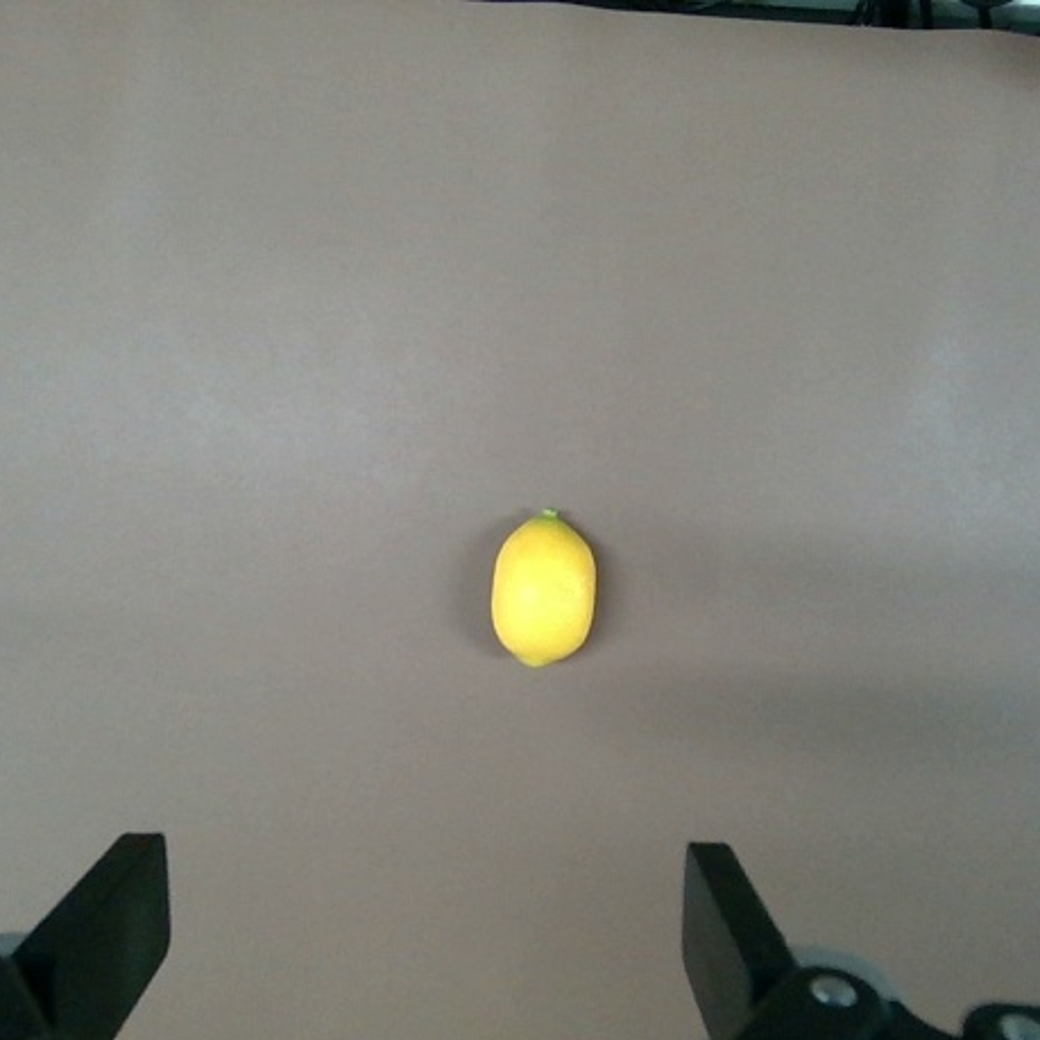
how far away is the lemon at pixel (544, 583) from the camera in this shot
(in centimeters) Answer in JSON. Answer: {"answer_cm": 50.1}
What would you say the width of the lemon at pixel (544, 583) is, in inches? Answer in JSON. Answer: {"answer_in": 2.3}
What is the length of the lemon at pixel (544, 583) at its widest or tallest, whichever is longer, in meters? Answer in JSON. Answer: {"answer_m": 0.091}
